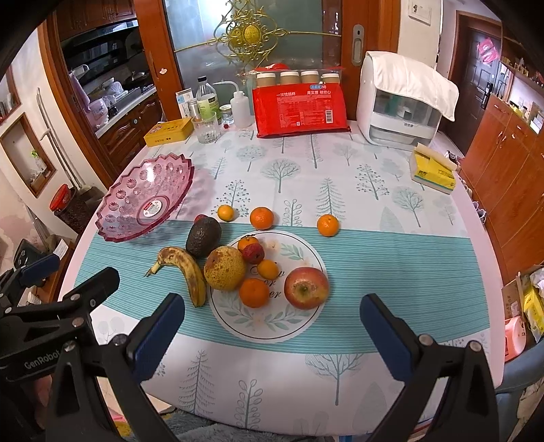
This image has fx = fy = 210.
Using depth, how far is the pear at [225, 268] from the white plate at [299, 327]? 14.5 cm
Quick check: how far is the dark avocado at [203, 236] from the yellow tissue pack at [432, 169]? 57.4 cm
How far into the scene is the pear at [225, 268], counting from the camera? 29.9 cm
